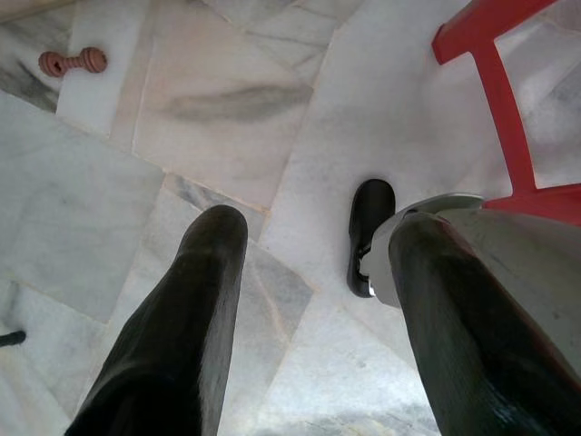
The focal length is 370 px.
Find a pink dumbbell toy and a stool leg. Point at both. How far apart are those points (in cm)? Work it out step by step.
Pink dumbbell toy: at (73, 61), depth ≈ 63.9 cm
Stool leg: at (495, 82), depth ≈ 47.6 cm
Offset across the image ≈ 65.6 cm
Depth offset = 63.9 − 47.6 = 16.3 cm
Total distance = √(offset across the image² + depth offset²) = √(65.6² + 16.3²) = 67.6 cm
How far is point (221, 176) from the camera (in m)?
0.647
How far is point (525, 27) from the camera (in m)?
0.576
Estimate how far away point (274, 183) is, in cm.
63.9
